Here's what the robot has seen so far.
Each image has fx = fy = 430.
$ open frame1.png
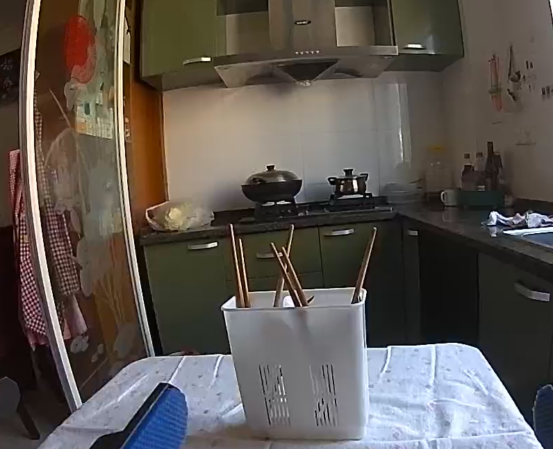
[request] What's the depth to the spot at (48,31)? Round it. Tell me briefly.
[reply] Somewhere near 126 cm.
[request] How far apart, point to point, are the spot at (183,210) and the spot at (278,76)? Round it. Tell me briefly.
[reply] Close to 92 cm.
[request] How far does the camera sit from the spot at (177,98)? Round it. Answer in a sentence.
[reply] I'd estimate 254 cm.
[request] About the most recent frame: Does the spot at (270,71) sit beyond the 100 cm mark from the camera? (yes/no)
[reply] Yes
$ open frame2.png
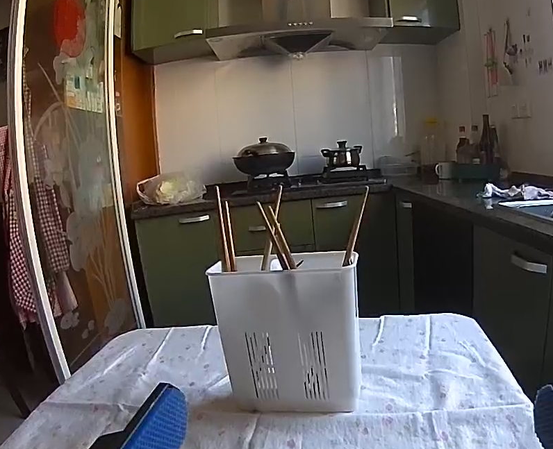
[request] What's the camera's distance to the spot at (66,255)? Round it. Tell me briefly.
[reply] 141 cm, roughly.
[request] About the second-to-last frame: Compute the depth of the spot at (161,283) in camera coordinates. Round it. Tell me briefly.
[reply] 208 cm, roughly.
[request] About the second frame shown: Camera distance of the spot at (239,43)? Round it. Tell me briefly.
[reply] Roughly 212 cm.
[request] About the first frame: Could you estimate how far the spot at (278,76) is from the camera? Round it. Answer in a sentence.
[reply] It's roughly 234 cm from the lens.
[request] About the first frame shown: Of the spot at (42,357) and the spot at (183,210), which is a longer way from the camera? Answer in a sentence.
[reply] The farther one is the spot at (183,210).
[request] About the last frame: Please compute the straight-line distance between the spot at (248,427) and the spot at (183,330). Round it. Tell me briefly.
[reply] Somewhere around 32 cm.
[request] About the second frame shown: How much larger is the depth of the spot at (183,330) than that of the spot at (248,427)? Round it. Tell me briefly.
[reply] Close to 29 cm.
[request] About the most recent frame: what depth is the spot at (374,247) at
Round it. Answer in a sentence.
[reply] I'd estimate 204 cm.
